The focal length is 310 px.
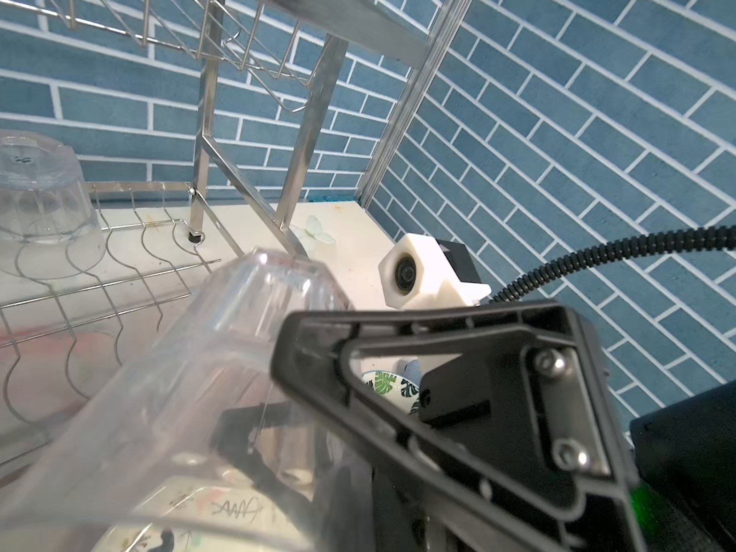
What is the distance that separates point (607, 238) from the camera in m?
0.524

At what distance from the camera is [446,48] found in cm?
64.3

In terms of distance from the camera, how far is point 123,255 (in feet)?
1.264

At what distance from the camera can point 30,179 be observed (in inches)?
9.45

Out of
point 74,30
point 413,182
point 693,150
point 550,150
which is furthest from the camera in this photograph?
point 413,182

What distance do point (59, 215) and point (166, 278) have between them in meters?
0.141

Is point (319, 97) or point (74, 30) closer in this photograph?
point (319, 97)

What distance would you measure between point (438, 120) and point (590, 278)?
0.407m

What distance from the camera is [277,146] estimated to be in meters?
0.579

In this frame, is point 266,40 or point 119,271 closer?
point 119,271

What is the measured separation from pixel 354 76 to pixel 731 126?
53.2cm

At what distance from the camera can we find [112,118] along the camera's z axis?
0.395 meters

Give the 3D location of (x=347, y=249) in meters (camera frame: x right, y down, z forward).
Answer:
(-0.044, -0.045, 0.621)

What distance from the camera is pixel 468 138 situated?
2.100 ft

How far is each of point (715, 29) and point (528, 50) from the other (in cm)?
22.2

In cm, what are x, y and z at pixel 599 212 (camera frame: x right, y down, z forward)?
(37.7, -9.3, 52.6)

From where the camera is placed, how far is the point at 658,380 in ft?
1.669
